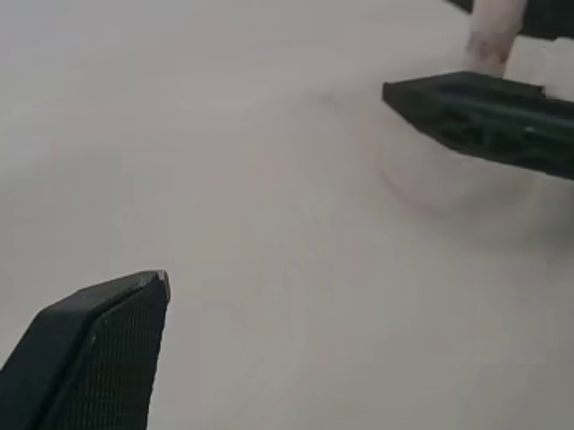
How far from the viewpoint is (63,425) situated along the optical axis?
66mm

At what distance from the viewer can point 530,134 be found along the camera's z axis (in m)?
0.20

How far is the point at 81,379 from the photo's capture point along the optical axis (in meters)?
0.07

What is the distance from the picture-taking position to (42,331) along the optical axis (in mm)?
76

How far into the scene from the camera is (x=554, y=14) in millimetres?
249

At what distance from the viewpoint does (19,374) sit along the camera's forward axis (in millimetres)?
69

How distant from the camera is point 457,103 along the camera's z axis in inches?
8.18

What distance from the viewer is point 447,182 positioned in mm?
257

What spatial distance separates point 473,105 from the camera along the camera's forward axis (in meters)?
0.20

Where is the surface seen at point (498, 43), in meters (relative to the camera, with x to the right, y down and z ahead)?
(0.076, -0.062, 0.231)

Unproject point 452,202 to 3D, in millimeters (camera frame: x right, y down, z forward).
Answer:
(64, -5, 247)
